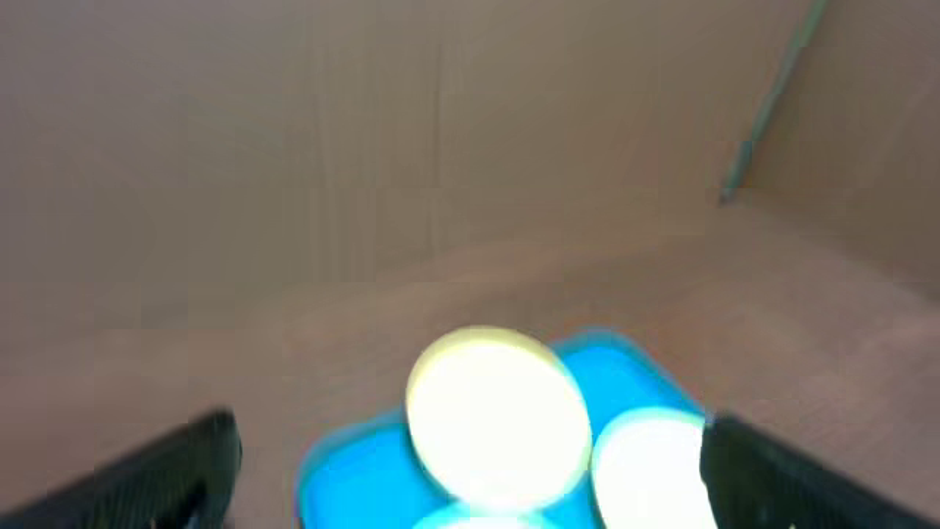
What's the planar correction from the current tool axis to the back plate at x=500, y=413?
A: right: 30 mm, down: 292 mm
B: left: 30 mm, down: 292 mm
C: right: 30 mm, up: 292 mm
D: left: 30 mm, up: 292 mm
A: right: 30 mm, down: 292 mm
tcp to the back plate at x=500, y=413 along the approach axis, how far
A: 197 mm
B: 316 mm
B: 316 mm
